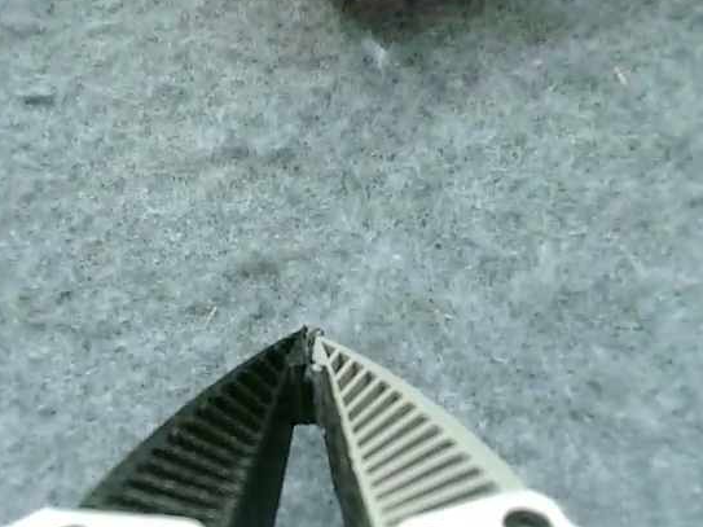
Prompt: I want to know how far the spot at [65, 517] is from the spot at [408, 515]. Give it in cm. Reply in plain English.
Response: The spot at [65, 517] and the spot at [408, 515] sit about 5 centimetres from each other.

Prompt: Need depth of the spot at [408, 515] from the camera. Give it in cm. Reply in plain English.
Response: In camera coordinates, the spot at [408, 515] has a depth of 8 centimetres.

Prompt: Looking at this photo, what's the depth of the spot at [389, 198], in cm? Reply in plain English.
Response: From the viewpoint of this photo, the spot at [389, 198] is 14 centimetres away.

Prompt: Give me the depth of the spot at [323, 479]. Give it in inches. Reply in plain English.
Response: Looking through the camera, the spot at [323, 479] is about 5 inches away.

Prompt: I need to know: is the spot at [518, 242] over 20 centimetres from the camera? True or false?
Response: False

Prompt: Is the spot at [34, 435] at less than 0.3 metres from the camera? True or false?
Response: True

